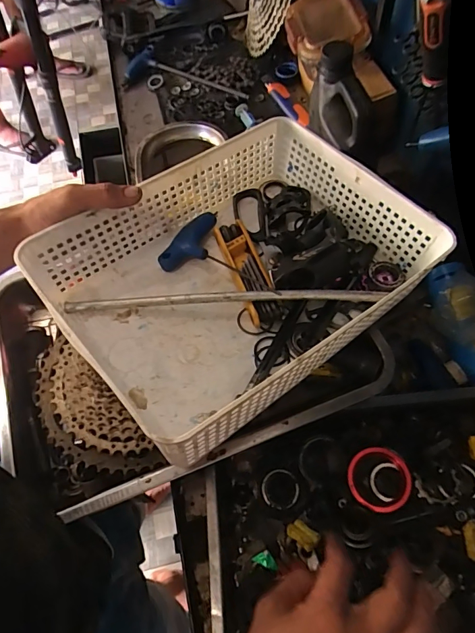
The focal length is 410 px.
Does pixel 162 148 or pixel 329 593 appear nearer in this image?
pixel 329 593

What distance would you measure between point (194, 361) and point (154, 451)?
3.73 inches

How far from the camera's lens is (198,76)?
2.406 ft

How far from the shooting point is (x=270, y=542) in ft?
1.35

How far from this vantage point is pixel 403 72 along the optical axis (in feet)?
1.70

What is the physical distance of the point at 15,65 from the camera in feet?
3.38

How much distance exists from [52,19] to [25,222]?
2450 mm

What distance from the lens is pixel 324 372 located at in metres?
0.44

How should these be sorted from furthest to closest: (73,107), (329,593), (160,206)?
(73,107)
(160,206)
(329,593)

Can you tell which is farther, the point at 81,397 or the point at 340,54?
the point at 340,54

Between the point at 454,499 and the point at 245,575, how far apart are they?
0.23 metres

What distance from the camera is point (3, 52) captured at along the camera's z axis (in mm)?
995

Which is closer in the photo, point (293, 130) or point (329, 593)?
point (329, 593)

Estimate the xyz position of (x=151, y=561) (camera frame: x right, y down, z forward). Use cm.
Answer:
(-24.6, 70.0, 115.6)

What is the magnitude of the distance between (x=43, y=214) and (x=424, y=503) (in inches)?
18.52

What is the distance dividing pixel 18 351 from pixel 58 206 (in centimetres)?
21.2

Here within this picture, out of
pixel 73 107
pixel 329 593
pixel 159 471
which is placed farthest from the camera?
pixel 73 107

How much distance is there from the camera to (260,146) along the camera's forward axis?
1.533 ft

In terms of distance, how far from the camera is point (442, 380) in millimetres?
471

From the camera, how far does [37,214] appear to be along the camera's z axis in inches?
14.65

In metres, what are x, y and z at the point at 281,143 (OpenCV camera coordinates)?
(0.052, -0.203, 0.476)

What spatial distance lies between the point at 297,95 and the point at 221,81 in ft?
0.46

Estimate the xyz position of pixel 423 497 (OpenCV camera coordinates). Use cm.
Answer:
(19.4, 18.9, 42.2)
